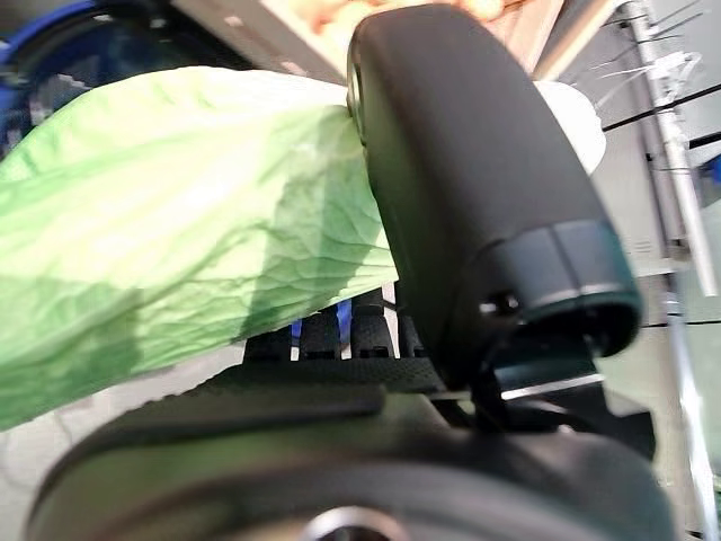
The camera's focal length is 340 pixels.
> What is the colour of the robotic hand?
The robotic hand is black.
> The point at (223, 49) closer than the point at (261, 143)? Write 1 for yes and 0 for no.
0
> Range to the point at (151, 196)? Tell me briefly.
Roughly 10.3 centimetres.
> Distance of the cabbage seen at (193, 249) from the lens? Tell me briefly.
The cabbage seen at (193, 249) sits about 10.1 centimetres away.
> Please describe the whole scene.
A black mechanical hand, seen from its wrist, grips a broad leafy vegetable with visible veins. Behind it are a rounded blue object, some orange items beside a light-coloured frame, and a pale upright pole with thin wires. The background is blurred and brightly lit in places.
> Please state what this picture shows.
The picture shows a black robotic hand holding a large leafy vegetable that resembles a cabbage.
